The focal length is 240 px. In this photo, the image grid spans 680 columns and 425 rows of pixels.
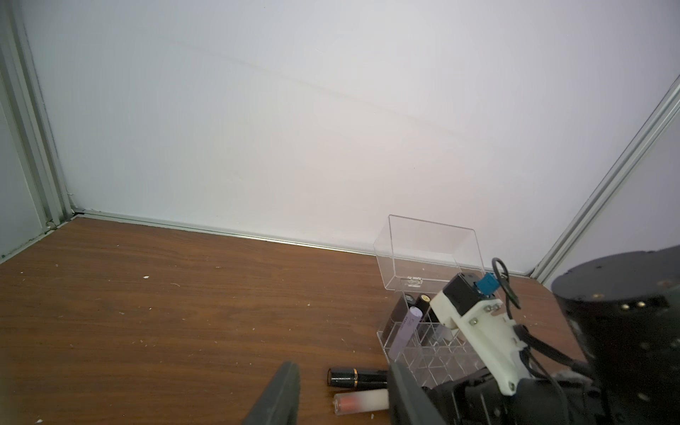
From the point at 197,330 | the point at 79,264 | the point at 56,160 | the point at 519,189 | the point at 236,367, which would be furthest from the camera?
the point at 519,189

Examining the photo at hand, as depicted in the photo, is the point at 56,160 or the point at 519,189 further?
the point at 519,189

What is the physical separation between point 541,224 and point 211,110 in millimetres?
839

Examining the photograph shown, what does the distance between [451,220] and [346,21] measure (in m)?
0.46

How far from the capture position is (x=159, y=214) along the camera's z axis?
485 millimetres

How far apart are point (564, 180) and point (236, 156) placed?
781mm

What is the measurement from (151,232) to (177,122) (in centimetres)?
19.0

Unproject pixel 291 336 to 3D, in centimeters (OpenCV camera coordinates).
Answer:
(-6.7, 13.7, 33.1)

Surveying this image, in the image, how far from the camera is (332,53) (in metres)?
0.40

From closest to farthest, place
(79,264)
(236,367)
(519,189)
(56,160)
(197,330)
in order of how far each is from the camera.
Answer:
(236,367), (197,330), (79,264), (56,160), (519,189)

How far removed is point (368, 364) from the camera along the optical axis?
326 mm

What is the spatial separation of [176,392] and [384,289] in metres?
0.35

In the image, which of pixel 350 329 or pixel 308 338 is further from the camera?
pixel 350 329

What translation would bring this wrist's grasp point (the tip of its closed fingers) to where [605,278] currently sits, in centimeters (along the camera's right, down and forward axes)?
(14.9, -2.6, 3.9)

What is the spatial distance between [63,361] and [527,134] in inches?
32.20

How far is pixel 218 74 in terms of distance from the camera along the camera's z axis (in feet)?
1.30

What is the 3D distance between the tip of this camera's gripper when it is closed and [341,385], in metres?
0.22

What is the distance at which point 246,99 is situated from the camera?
16.47 inches

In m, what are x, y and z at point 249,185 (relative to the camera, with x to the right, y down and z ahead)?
(-0.187, -0.087, 0.490)

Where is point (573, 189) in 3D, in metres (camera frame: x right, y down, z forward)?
(0.607, -0.102, 0.623)

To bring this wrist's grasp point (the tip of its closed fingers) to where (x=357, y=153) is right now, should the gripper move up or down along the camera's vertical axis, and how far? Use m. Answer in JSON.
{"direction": "up", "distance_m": 0.199}

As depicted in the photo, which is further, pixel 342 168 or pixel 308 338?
pixel 342 168

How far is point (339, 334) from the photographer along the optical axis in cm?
35.6

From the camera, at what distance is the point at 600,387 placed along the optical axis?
134 mm

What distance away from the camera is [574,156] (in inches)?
22.66

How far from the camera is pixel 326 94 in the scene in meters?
0.43

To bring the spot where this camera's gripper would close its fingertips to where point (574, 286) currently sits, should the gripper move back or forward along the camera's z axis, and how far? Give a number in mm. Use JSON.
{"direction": "forward", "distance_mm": 45}
